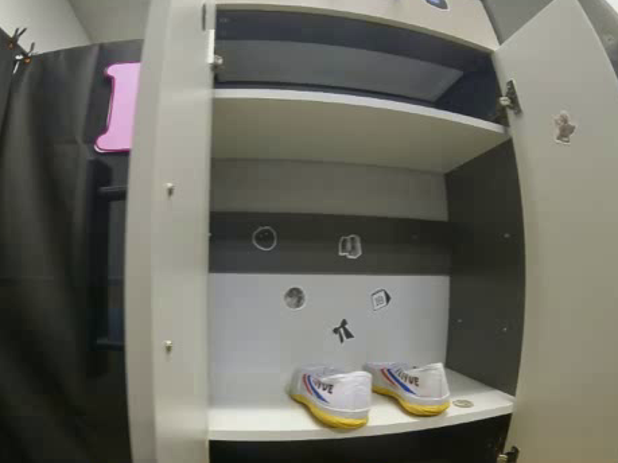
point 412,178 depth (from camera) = 87 cm
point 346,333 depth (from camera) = 80 cm
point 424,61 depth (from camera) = 73 cm
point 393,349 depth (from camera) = 82 cm
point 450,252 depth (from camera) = 86 cm
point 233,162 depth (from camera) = 78 cm
